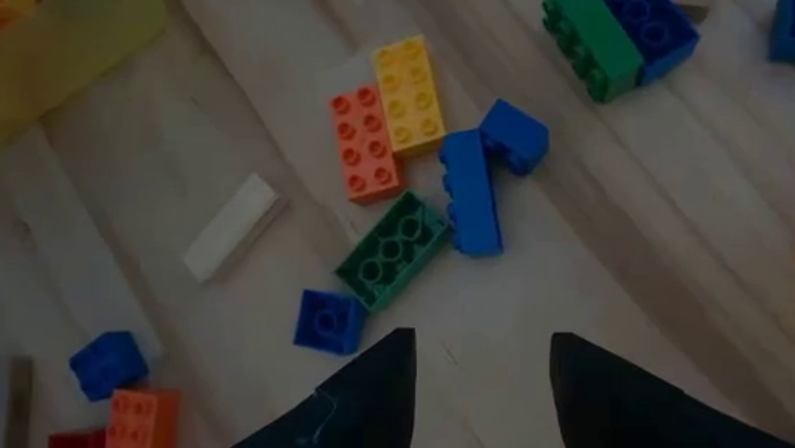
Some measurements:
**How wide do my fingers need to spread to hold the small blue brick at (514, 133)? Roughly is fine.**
24 millimetres

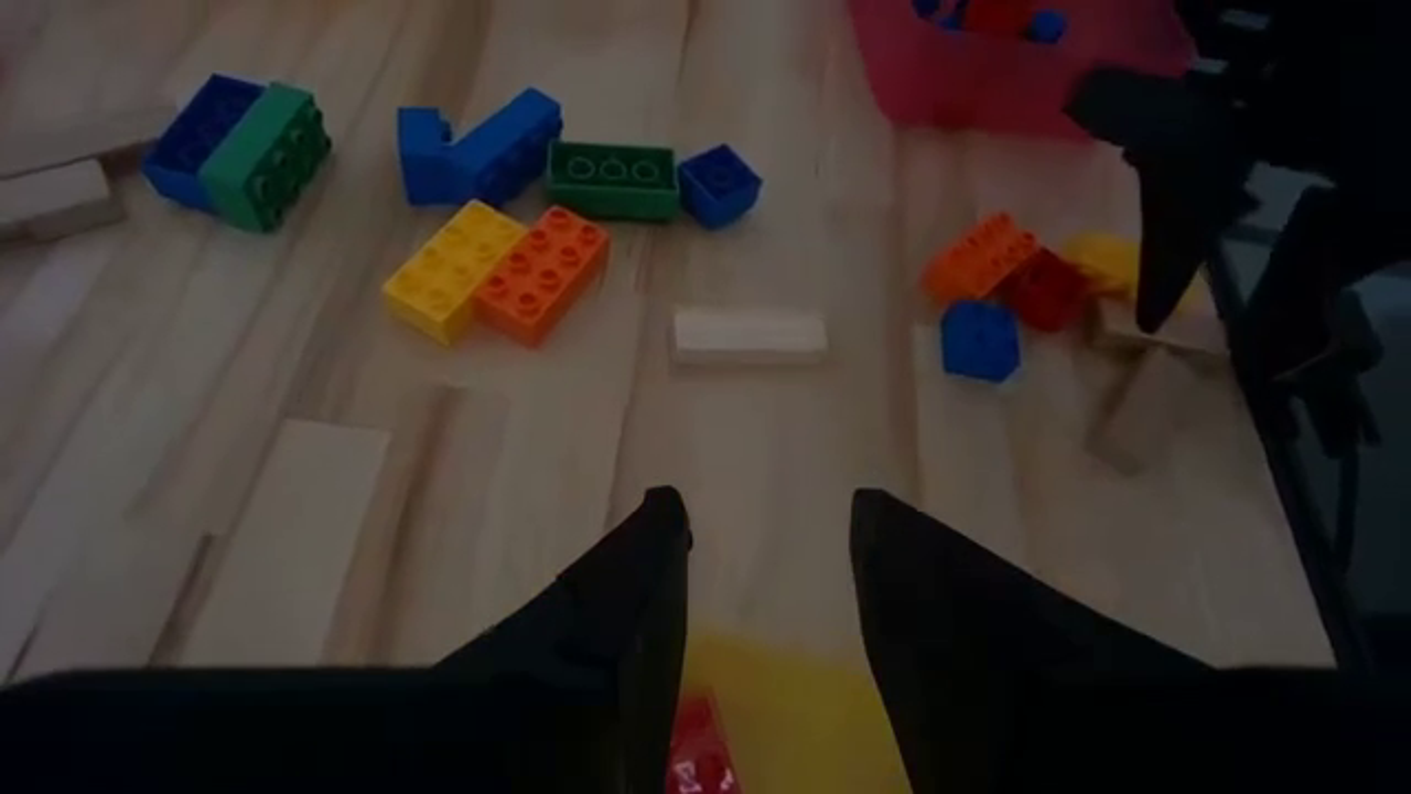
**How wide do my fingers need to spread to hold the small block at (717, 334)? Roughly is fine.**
26 millimetres

